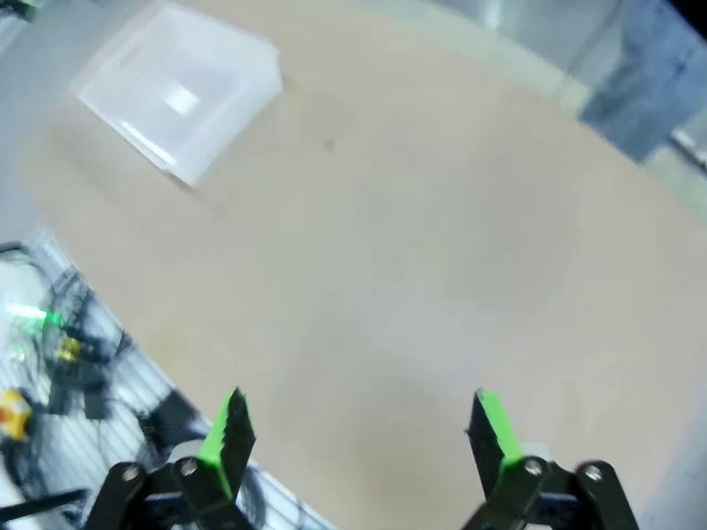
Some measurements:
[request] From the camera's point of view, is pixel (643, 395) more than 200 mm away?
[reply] Yes
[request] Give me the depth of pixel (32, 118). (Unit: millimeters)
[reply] 1659 mm
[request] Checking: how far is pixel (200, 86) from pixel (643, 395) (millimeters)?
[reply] 751 mm
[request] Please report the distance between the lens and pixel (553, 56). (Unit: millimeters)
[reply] 1506 mm
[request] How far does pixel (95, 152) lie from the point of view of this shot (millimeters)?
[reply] 557 mm
